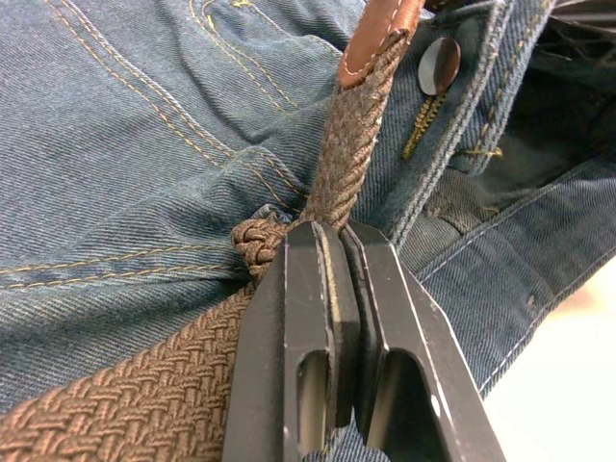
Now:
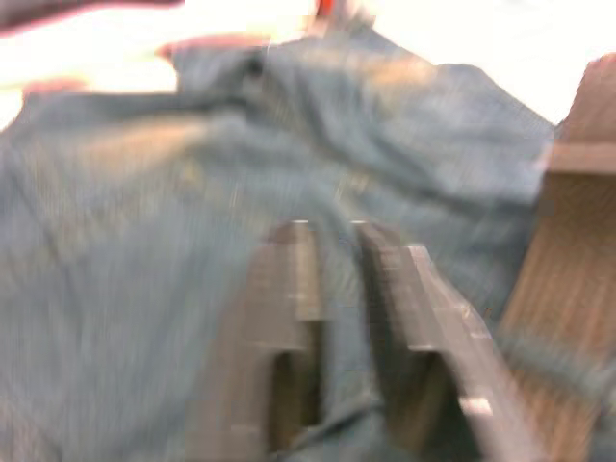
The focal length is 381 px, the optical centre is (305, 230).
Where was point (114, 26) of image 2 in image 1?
out of view
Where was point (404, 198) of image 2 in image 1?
[297, 27]
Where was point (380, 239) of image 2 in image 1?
moved
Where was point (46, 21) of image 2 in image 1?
out of view
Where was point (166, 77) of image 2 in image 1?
out of view
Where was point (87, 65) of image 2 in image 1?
out of view
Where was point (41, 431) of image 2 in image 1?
out of view
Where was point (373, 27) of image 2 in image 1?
out of view
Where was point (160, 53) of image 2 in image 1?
out of view
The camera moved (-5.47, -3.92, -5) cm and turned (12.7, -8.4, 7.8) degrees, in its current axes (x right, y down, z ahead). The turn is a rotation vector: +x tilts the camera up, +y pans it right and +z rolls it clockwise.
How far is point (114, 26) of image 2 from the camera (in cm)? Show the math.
Same point in image 1: out of view, so can't triangulate
Depth by eye ≈ 40.5 cm
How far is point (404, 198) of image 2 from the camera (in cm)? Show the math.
Same point in image 1: (297, 27)
Lens distortion: small
Without the rotation = (297, 27) rotated by (-12.7, 8.4, -7.8) degrees = (332, 124)
Shift in y = 124 − 198 = -74 px
Pixels from centre = 124 − 230 = -106 px
Depth = (focal length × move down − pixels from centre × move ahead) / shift = (381 × (-3.92) − (-106) × (-5)) / (-74) = (-1493.52 − 530) / (-74) = -2023.52 / (-74) = 27.3 cm
